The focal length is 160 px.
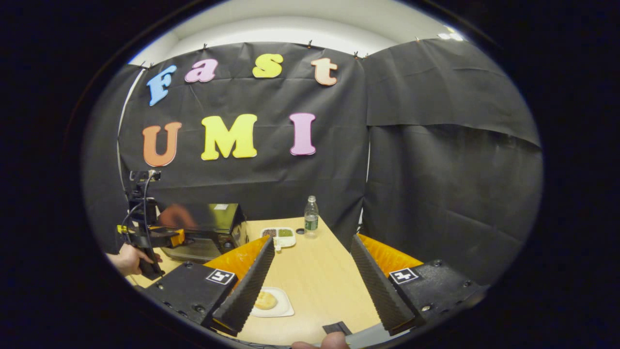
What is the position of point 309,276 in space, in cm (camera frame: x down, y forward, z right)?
(37.7, 42.6, -0.5)

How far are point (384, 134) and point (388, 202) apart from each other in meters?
0.492

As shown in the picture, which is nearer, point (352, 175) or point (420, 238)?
point (420, 238)

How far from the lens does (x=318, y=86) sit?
91.0 centimetres

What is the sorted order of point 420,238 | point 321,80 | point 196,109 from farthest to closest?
point 321,80, point 196,109, point 420,238

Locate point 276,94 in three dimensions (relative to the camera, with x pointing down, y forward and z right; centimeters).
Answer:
(-61.6, 85.2, -22.8)

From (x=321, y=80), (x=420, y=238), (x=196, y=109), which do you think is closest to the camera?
(x=420, y=238)

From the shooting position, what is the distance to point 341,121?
984 millimetres

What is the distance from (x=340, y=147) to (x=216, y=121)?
0.846m

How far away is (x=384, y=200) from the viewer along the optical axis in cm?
89.0

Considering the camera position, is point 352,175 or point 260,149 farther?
point 352,175

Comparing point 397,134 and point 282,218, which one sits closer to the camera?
point 397,134

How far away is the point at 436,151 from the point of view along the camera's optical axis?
1.754ft

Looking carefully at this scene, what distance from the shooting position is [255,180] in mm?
910

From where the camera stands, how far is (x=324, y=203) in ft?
3.447

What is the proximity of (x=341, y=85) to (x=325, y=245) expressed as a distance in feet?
3.787

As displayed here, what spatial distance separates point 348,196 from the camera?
107.4 centimetres

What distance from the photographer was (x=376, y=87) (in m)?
0.853

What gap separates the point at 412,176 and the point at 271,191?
32.77 inches

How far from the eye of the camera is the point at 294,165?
38.14 inches

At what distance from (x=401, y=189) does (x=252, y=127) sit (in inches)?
38.39

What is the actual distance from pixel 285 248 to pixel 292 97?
0.983 metres

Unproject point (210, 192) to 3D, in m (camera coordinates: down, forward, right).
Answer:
(0.104, 0.816, -0.633)
